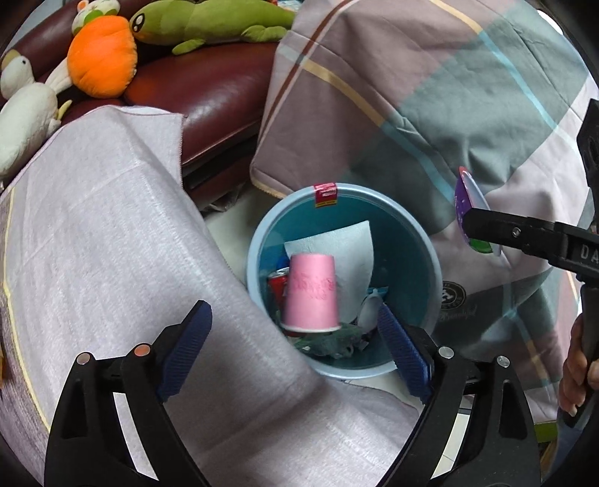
### Can you tell how much farther the camera is from the dark red leather sofa at (209,86) than from the white tissue at (351,247)?
11.1 centimetres.

### Where along the depth axis is the shell at (463,198), counting from the camera?
12.4 centimetres.

### Depth-wise, which is further back, the plaid quilt at (448,94) or the spot at pixel (297,400)?
The plaid quilt at (448,94).

### what is distance of the round blue trash bin at (419,239) to the camera
26.6 centimetres.

### Farther one, the spot at pixel (266,333) or the spot at pixel (380,248)?
The spot at pixel (380,248).

### For this image, determine the depth of the spot at pixel (328,115).
27.1 centimetres.

### Is the spot at pixel (486,264) less than 10 centimetres from the camera? (yes/no)
No.

